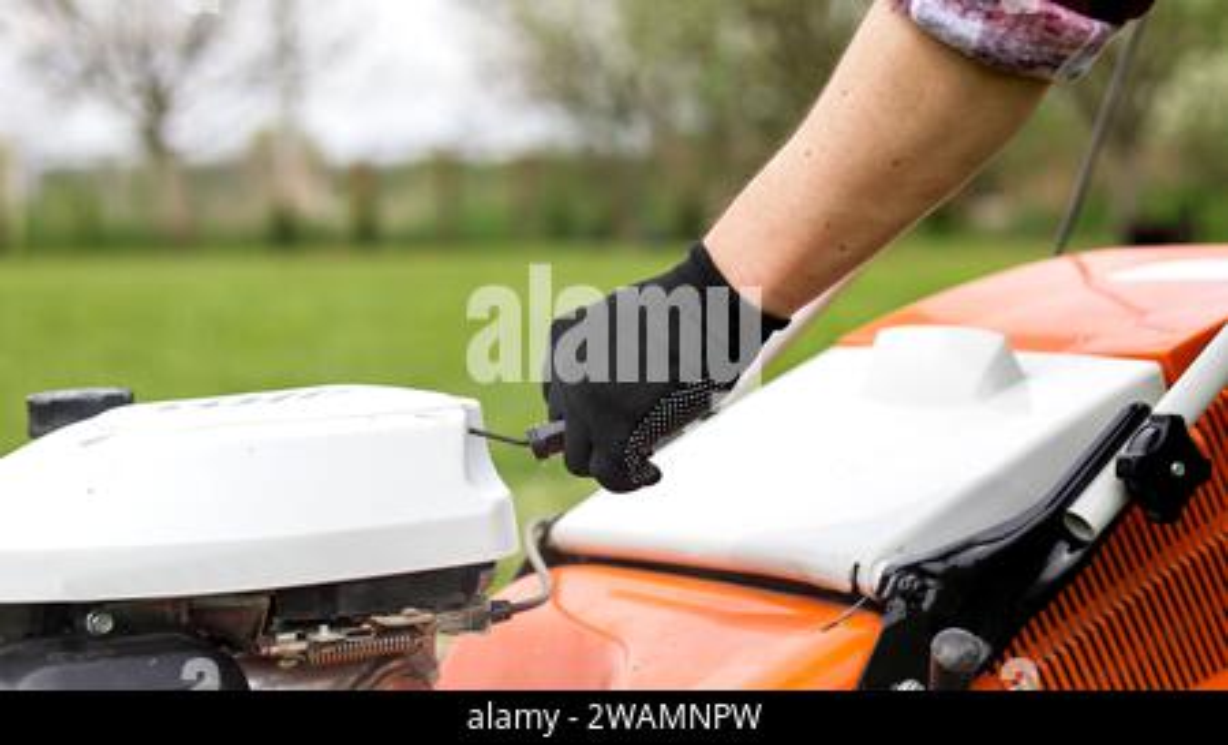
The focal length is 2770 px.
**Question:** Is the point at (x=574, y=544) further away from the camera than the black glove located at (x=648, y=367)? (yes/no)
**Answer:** Yes.

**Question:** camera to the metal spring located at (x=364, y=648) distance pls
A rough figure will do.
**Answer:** 149 centimeters.

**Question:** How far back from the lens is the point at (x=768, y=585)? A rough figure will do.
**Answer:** 163 centimeters.

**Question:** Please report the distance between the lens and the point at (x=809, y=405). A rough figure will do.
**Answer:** 176 centimeters.

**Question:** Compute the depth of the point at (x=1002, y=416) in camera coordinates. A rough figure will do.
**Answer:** 166 centimeters.

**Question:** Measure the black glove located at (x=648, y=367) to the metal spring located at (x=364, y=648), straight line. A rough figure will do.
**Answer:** 22 centimeters.

